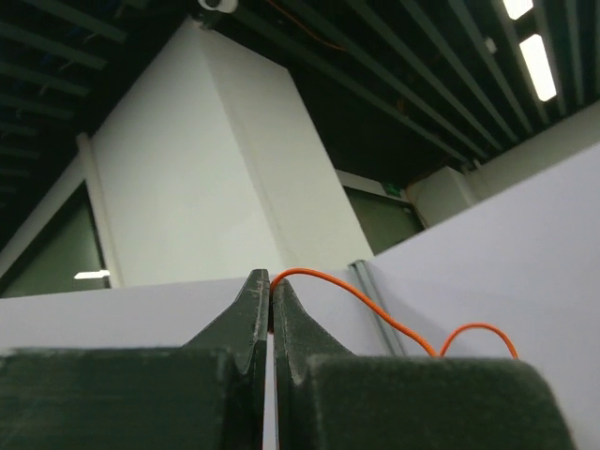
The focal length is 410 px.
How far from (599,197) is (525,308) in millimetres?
205

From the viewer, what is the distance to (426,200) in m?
4.054

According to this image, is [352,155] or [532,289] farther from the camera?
[352,155]

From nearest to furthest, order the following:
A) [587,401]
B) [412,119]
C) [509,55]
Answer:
[587,401], [509,55], [412,119]

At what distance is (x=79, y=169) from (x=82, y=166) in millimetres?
121

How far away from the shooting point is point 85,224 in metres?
1.916

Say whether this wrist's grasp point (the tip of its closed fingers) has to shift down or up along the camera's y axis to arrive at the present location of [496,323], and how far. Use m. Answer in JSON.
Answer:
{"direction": "down", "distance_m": 0.150}

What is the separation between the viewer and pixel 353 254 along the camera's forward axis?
1.477 meters

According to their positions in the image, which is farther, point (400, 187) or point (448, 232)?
point (400, 187)

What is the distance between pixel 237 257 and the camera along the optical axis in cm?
122.5

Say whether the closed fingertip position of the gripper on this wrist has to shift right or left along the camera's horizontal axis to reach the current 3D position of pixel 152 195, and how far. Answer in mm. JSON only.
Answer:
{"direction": "left", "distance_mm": 553}

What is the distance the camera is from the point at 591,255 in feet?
2.114

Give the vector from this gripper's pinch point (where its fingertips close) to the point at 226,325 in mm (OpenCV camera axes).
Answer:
(-6, 3, -59)

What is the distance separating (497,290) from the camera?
2.345 feet

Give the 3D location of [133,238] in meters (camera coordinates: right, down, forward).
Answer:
(-0.666, 0.054, 1.575)

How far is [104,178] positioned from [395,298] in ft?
4.722

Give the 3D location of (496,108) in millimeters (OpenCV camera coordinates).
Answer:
(1547, -923, 3296)

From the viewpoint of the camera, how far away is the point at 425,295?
0.784 meters

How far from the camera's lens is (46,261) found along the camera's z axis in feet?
7.161

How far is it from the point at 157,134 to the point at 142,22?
0.406 metres

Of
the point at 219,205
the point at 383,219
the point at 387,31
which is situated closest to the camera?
the point at 219,205

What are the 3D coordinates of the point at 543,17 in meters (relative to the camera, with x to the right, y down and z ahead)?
(1.389, -1.190, 2.400)

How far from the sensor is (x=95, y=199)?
5.628 feet

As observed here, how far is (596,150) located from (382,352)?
19.19 inches

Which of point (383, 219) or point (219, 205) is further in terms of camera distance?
point (383, 219)

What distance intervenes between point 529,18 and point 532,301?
92.22 inches

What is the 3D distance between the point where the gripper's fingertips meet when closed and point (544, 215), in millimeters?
672
